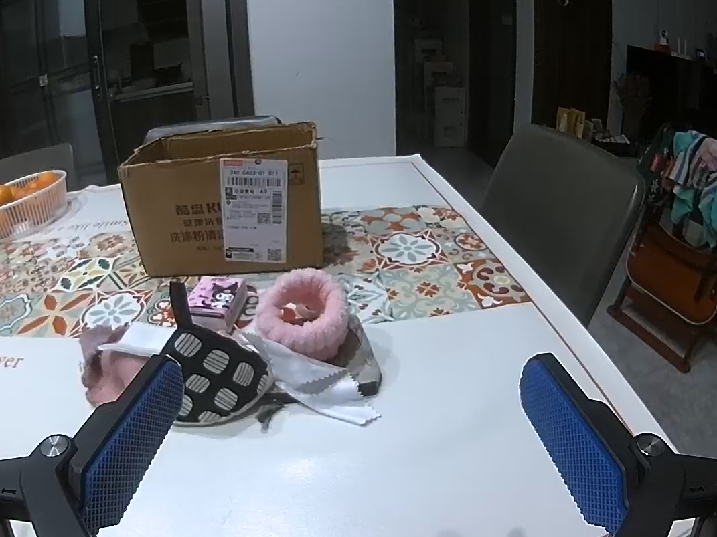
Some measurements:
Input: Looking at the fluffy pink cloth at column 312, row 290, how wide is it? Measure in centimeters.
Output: Around 7.1 cm, I'd say.
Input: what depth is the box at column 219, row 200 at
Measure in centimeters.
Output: 43.5 cm from the camera.
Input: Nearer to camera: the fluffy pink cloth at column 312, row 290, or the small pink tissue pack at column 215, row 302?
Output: Going with the fluffy pink cloth.
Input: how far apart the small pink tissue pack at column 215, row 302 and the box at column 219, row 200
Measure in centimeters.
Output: Straight line: 11.7 cm.
